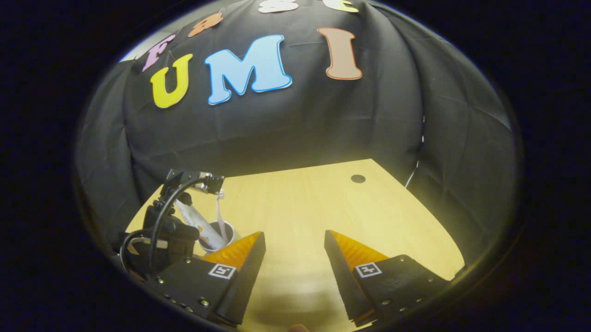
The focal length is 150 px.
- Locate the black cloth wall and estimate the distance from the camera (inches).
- (277, 124), 20.9 inches
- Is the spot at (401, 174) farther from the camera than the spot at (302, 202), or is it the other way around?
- The spot at (401, 174)
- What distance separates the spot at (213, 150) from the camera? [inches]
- Roughly 23.3 inches
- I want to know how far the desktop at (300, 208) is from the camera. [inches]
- Roughly 16.2 inches
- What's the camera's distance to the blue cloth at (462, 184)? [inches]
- There isn't a blue cloth in this view.
